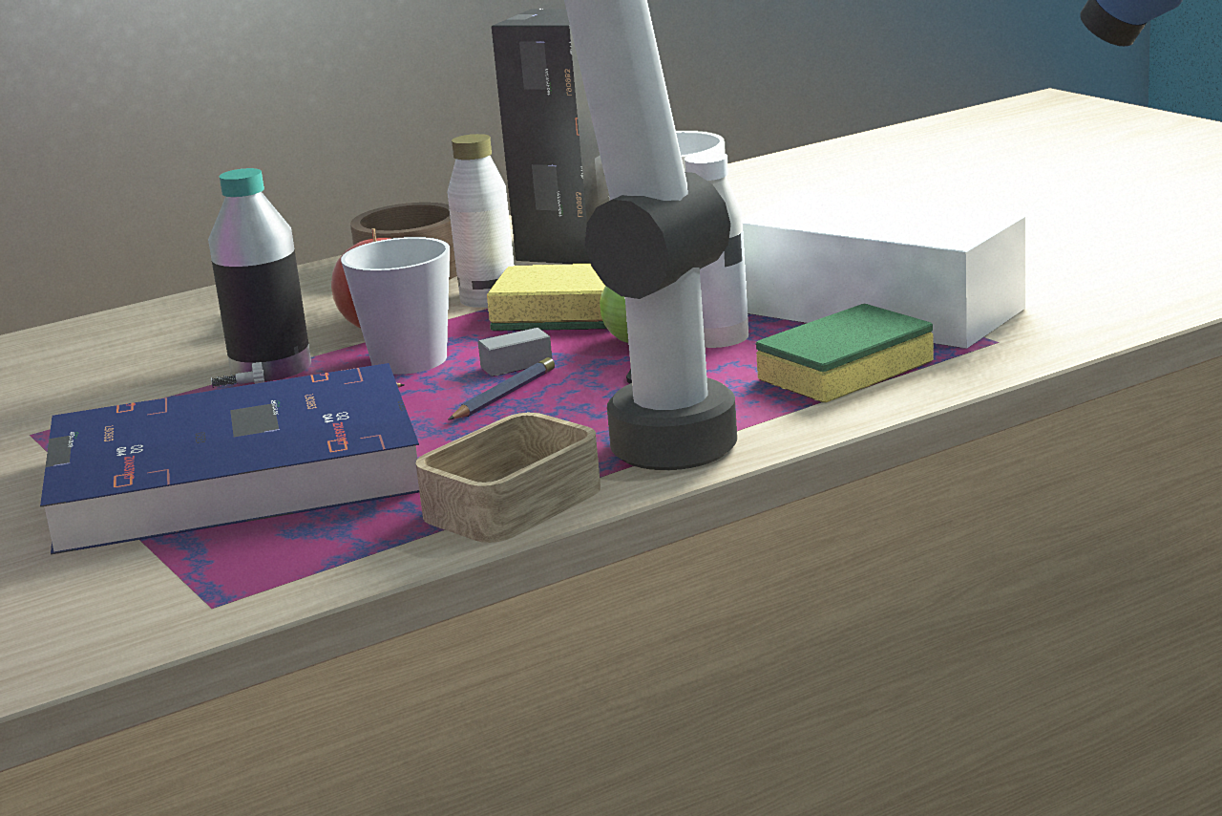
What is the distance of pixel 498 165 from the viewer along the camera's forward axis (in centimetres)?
409.0

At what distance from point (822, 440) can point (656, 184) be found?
7.86 inches

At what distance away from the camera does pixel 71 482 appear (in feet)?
3.68

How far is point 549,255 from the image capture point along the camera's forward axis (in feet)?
5.14

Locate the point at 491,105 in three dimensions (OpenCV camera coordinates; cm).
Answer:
(-26.1, -65.9, 404.0)

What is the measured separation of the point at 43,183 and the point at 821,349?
2872 millimetres

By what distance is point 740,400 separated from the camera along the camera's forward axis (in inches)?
48.88

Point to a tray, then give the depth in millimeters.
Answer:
[513, 493], 1066 millimeters

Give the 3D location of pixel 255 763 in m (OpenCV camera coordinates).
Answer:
(-0.476, 0.476, 2.480)

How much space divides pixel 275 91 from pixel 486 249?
2.55 metres

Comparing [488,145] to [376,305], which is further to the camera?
[488,145]

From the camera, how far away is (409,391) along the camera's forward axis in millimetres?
1310

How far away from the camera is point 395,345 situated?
4.369ft

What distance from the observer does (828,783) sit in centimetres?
232.8

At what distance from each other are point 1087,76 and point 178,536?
150.18 inches

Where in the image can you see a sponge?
(546, 298)

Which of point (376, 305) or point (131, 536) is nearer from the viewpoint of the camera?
point (131, 536)

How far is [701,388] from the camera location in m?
1.15

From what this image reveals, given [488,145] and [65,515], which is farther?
[488,145]
